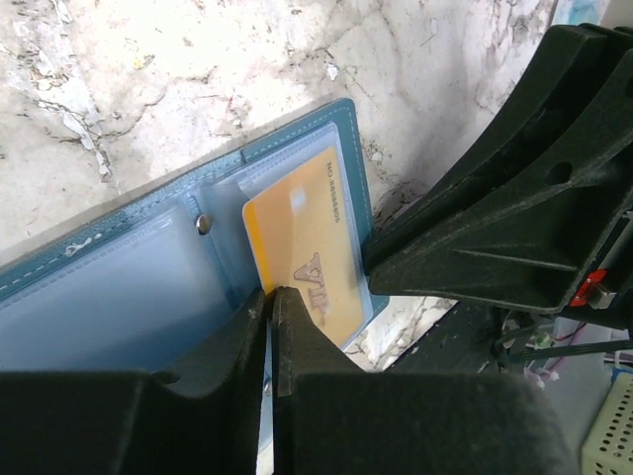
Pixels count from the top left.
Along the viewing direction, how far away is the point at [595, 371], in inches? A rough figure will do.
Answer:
23 in
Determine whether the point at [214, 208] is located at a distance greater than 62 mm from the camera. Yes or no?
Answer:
yes
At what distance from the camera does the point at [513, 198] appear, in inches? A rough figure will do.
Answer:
6 in
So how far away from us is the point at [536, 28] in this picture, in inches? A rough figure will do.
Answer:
12 in
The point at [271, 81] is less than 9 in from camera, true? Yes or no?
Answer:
yes
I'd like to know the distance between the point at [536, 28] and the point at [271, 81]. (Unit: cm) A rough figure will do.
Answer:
26 cm
